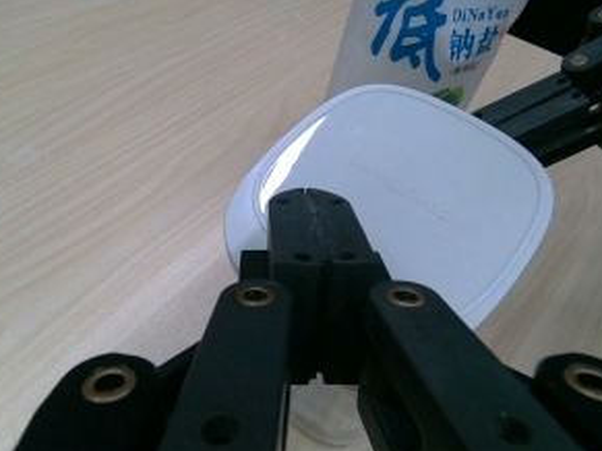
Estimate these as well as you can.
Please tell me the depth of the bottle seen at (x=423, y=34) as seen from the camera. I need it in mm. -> It's roughly 208mm from the lens.
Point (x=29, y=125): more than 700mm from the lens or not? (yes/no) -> No.
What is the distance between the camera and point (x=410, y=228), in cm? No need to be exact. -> It's 12cm away.
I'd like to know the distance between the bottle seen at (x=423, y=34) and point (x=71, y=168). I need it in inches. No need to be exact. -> Estimated: 9in.
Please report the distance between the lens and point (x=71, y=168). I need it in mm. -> The depth is 275mm.
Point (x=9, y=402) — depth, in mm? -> 185mm, roughly.
